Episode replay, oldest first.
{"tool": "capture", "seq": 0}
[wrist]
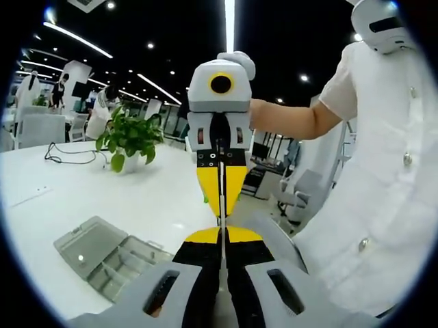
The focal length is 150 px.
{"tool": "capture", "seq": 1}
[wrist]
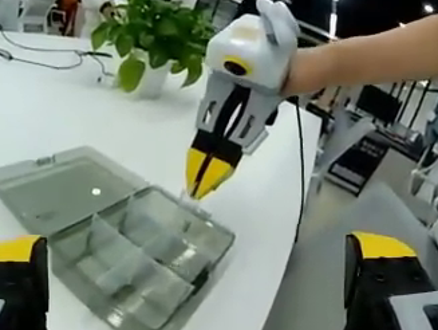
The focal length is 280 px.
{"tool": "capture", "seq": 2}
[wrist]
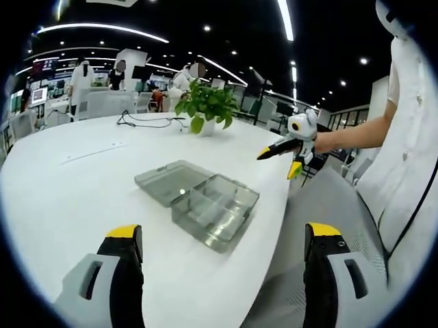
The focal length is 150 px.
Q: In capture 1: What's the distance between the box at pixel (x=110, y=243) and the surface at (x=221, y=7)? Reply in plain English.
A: The real-world distance between the box at pixel (x=110, y=243) and the surface at (x=221, y=7) is approximately 5.66 meters.
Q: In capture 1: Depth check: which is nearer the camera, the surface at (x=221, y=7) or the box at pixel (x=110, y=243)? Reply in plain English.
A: Of the surface at (x=221, y=7) and the box at pixel (x=110, y=243), the lower depth value goes to the box at pixel (x=110, y=243).
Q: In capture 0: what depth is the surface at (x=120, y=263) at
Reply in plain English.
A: The z-distance from the camera to the surface at (x=120, y=263) is 0.18 meters.
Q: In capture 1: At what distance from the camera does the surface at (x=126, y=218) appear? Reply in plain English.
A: The camera is separated from the surface at (x=126, y=218) by 0.30 meters.
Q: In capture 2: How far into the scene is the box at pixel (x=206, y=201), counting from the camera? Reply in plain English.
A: The depth at the box at pixel (x=206, y=201) is 0.25 meters.
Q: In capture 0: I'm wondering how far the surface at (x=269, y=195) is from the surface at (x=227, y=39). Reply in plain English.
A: Going straight from the surface at (x=227, y=39) to the surface at (x=269, y=195) covers 3.19 meters.
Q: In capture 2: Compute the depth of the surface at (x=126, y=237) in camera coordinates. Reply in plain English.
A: As far as I can tell, the surface at (x=126, y=237) is 0.07 meters from the camera.
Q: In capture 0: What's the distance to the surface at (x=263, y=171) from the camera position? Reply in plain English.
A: The surface at (x=263, y=171) appears at a camera distance of 3.10 meters.
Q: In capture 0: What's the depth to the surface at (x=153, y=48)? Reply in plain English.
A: Measured from the camera, the surface at (x=153, y=48) is 2.52 meters away.
